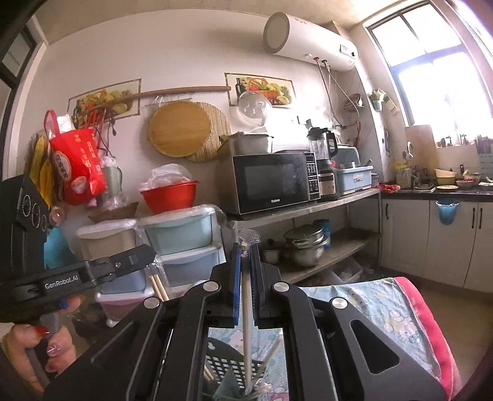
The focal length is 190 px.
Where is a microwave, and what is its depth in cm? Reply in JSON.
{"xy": [252, 183], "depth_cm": 82.1}
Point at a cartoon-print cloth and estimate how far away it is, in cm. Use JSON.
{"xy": [393, 304], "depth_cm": 33.7}
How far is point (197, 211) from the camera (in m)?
0.73
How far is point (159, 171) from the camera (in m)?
0.82
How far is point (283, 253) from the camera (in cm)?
110.7
